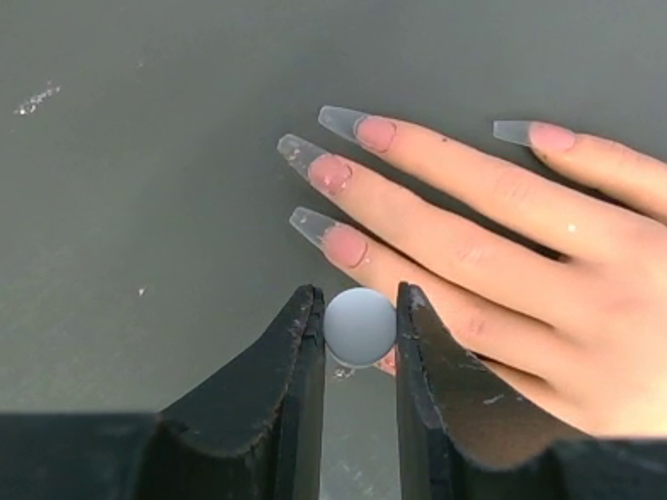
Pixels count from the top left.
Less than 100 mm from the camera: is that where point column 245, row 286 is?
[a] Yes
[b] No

b

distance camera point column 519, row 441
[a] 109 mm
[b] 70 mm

b

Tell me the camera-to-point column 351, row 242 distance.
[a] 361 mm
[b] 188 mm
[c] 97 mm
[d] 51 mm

b

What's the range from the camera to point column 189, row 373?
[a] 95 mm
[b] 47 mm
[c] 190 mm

c

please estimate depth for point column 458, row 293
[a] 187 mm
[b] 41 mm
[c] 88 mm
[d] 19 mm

a

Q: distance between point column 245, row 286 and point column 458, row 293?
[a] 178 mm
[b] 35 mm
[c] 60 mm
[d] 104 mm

c

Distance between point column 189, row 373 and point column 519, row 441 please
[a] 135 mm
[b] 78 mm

a

